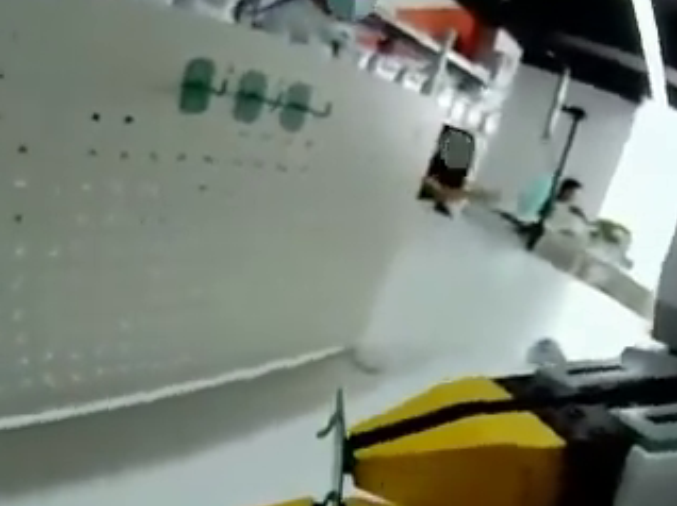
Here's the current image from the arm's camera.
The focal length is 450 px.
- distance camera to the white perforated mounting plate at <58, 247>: 0.296 meters
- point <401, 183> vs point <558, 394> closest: Point <558, 394>
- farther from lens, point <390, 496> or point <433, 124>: Point <433, 124>
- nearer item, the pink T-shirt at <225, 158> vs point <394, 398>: Not in view
